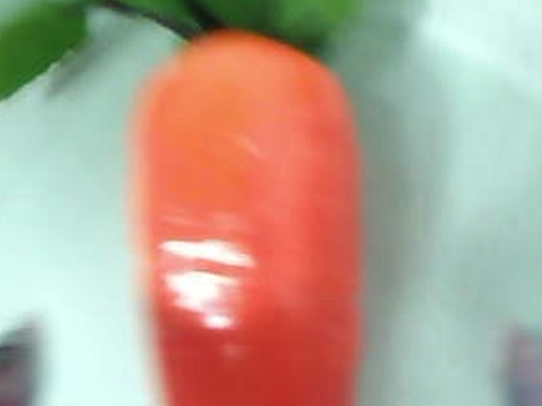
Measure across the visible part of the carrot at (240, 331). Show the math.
True size ≈ 3.3 cm
Edge pixels: (155, 332), (358, 330)
Size in pixels = √((358 - 155)² + (332 - 330)²) = 203 px
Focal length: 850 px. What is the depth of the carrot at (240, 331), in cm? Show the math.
Depth = focal length × true size / size in pixels = 850 × 3.3 / 203 = 13.8 cm
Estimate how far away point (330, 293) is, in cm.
13.7
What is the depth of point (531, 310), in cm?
15.8
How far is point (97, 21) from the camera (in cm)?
19.9
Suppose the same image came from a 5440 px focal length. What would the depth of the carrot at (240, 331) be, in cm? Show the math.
Depth = focal length × true size / size in pixels = 5440 × 3.3 / 203 = 88.4 cm
